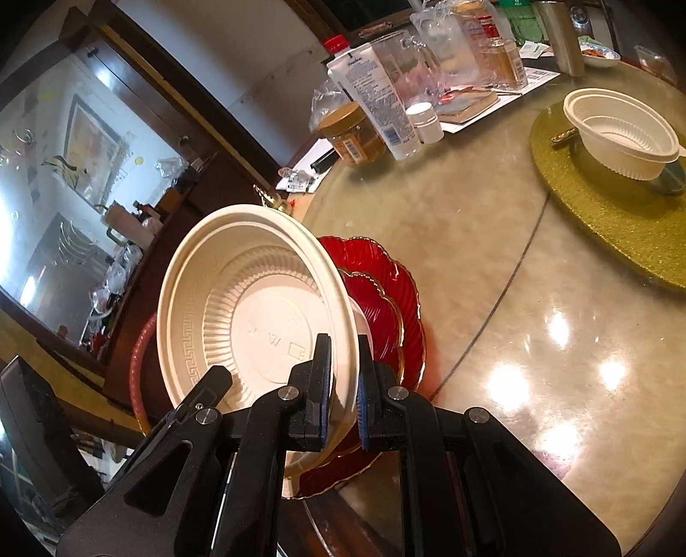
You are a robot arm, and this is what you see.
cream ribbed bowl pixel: column 257, row 317
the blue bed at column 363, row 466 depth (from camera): no blue bed visible
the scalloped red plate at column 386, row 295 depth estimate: 17 cm
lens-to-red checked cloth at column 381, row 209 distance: not visible
